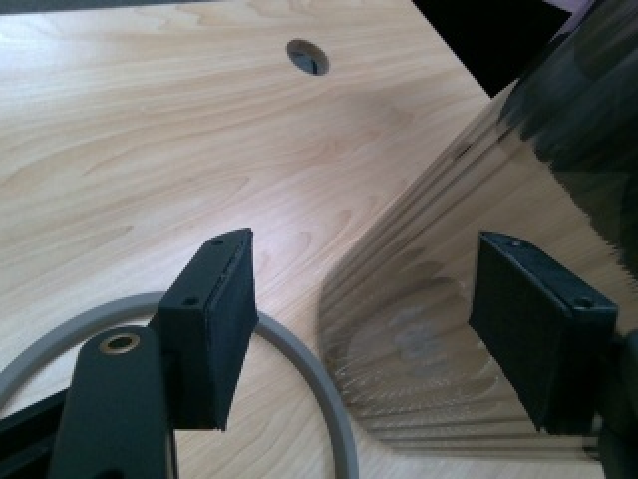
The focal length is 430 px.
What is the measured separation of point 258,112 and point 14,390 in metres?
0.27

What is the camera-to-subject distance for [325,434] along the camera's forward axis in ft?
0.92

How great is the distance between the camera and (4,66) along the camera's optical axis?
298 mm

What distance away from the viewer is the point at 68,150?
0.29 metres

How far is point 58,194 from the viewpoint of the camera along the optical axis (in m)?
0.28

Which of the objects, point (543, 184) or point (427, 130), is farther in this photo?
point (427, 130)

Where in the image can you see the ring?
(304,350)

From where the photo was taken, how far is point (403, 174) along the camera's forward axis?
429 millimetres

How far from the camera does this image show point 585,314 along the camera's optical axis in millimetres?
68

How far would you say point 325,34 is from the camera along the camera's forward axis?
479 millimetres

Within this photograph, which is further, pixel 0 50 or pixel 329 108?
pixel 329 108

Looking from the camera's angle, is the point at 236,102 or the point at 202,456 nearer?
the point at 202,456

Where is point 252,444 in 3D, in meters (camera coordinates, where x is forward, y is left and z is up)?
(0.258, 0.040, -0.122)

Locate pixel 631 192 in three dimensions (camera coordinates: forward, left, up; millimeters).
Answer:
(123, -91, 14)

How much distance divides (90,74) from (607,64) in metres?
0.33

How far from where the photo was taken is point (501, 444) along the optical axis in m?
0.21

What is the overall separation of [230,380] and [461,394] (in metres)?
0.16

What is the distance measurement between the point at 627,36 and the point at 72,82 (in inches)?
13.19
